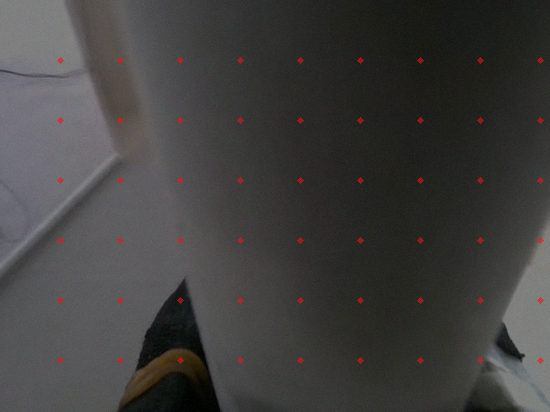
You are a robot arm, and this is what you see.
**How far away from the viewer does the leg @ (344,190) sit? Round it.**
2 inches.

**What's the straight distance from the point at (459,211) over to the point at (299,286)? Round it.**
1 inch.

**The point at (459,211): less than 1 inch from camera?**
No.

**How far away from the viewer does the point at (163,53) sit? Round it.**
2 inches.

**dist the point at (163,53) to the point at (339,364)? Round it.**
2 inches.

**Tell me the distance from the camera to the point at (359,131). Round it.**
2 inches.

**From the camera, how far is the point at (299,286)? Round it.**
2 inches.

